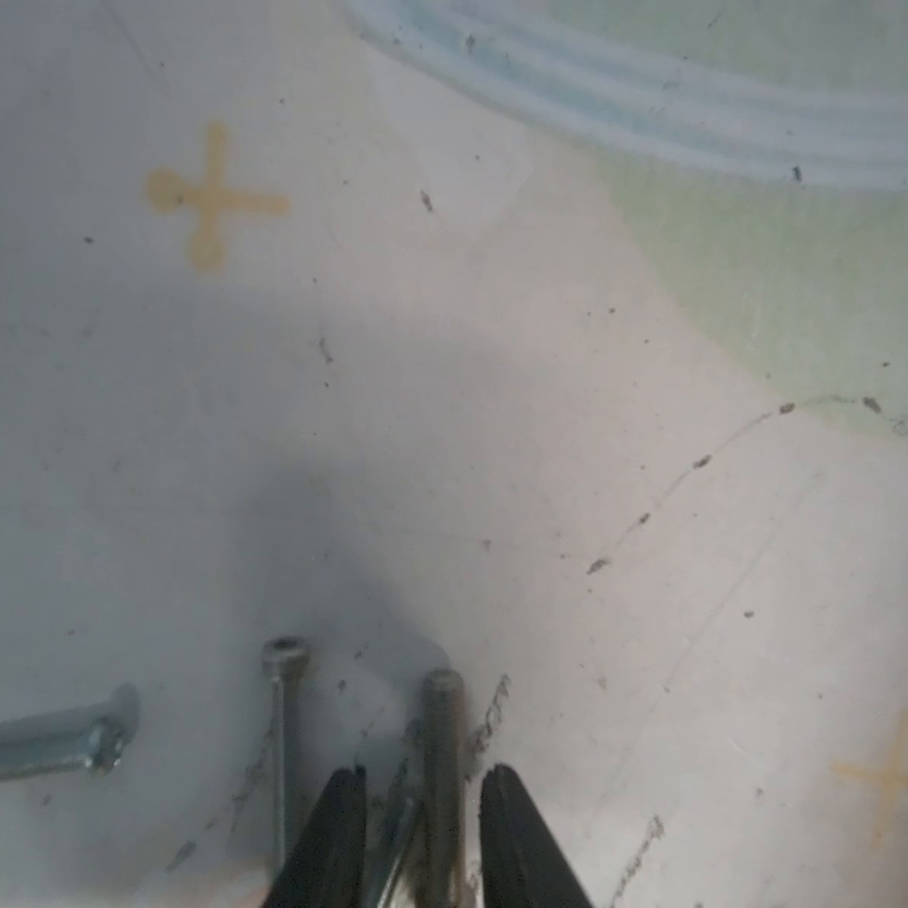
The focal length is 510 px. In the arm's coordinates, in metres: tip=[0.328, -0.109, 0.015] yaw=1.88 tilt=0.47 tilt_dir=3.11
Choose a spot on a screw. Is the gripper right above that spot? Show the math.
Screw: at (442, 747)
Going straight down, the gripper lands at: (419, 764)
Gap right in the image: about 0.004 m
Gap up in the image: about 0.003 m
Image right, in the arm's axes = (cos(yaw), sin(yaw)) = (cos(1.88), sin(1.88)) = (-0.304, 0.953)
Image up, in the arm's axes = (-sin(yaw), cos(yaw)) = (-0.953, -0.304)
Move = gap right * image right + gap up * image up = 0.004 * (-0.304, 0.953) + 0.003 * (-0.953, -0.304) = (-0.004, 0.003) m
New position = tip + move = (0.328, -0.109) + (-0.004, 0.003) = (0.324, -0.106) m
Distance to move = sqrt((-0.004)^2 + 0.003^2) = 0.005 m
Lined up (within 0.02 m)? 0.005 < 0.02, so yes
